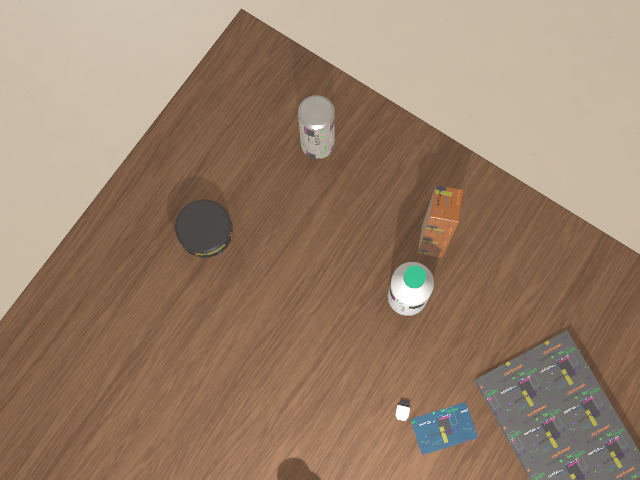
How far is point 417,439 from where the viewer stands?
4.490 ft

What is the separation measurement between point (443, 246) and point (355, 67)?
954 mm

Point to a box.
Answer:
[440, 221]

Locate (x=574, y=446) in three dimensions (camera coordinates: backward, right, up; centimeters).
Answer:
(-135.1, 36.4, -29.6)

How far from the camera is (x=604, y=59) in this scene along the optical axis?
222.3cm

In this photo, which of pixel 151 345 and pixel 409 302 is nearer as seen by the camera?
pixel 409 302

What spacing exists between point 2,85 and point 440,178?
4.049 ft

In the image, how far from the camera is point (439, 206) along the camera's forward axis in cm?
125.2

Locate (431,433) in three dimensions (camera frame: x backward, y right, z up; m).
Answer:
(-1.370, 0.162, -0.281)

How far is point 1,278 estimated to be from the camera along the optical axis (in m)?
2.107

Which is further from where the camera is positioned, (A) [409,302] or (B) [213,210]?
(B) [213,210]

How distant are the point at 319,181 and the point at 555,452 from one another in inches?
21.03

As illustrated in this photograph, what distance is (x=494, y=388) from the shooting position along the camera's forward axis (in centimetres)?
137.4

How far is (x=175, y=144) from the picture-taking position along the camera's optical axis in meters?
1.492

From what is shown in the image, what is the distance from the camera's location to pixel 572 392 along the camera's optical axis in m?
1.371

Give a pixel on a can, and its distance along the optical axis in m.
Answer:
(317, 126), 1.354 m

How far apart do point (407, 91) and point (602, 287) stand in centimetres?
91.8

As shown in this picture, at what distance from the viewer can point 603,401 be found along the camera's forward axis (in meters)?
1.367
